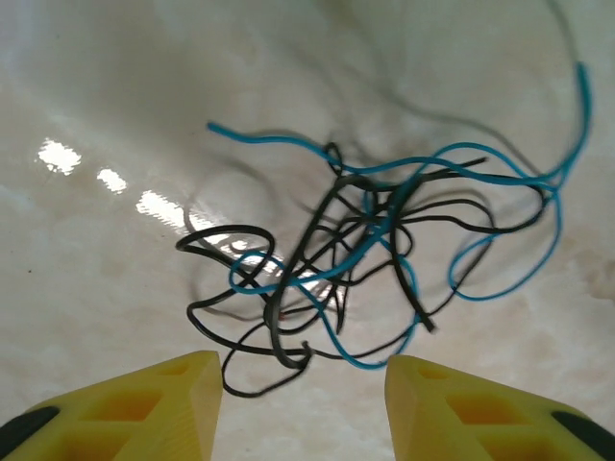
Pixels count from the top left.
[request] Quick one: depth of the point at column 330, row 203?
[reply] 14.2 cm
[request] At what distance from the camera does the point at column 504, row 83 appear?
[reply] 12.9 cm
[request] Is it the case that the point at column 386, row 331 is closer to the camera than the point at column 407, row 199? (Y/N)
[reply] N
